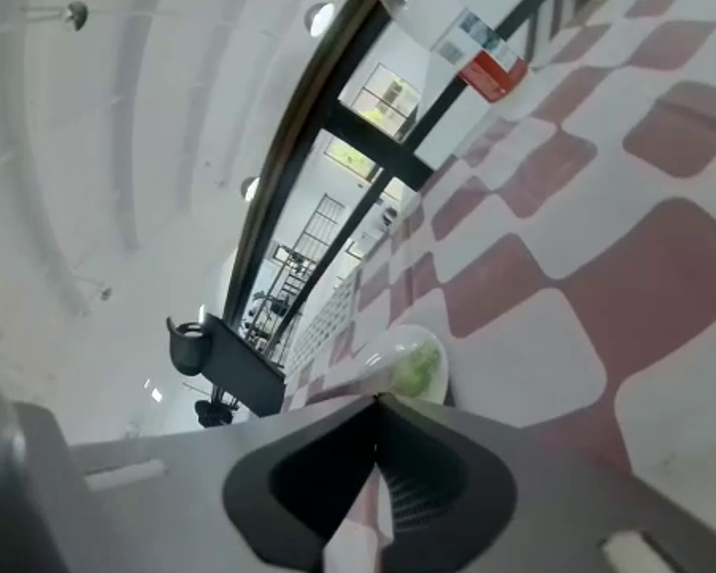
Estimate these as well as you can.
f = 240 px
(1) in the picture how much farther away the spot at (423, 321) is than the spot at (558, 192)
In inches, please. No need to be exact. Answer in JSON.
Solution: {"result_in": 4}
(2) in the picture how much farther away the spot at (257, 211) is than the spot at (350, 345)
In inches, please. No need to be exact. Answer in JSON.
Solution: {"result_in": 8}
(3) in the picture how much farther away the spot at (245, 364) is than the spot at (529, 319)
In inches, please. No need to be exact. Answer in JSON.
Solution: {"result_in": 28}
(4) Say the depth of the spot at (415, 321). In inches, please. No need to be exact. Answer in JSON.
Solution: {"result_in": 10}
